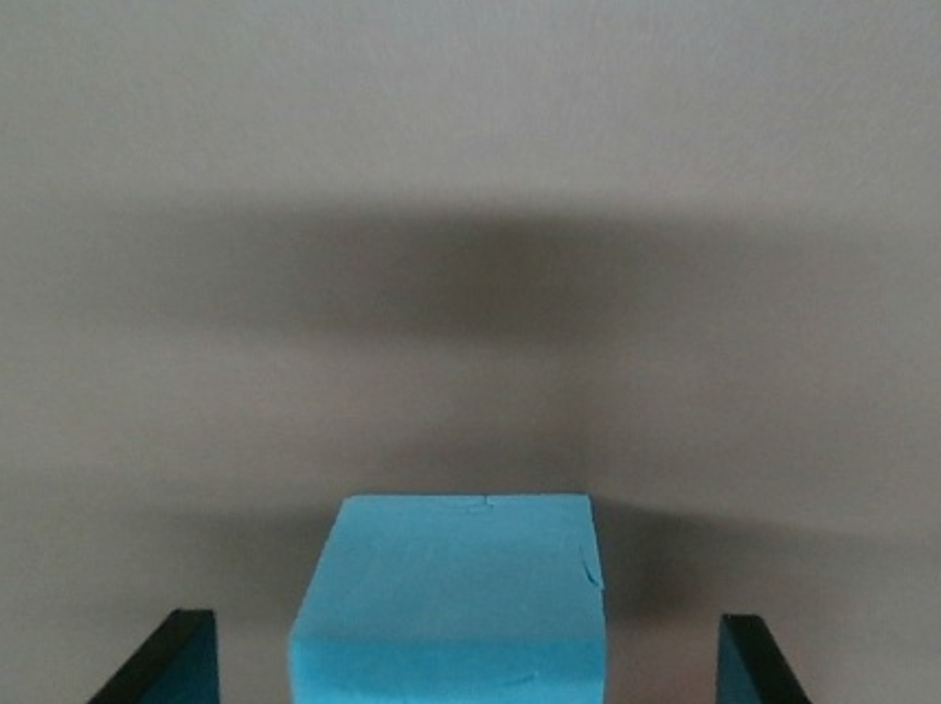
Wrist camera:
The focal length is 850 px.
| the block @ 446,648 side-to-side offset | Left 4 millimeters. |
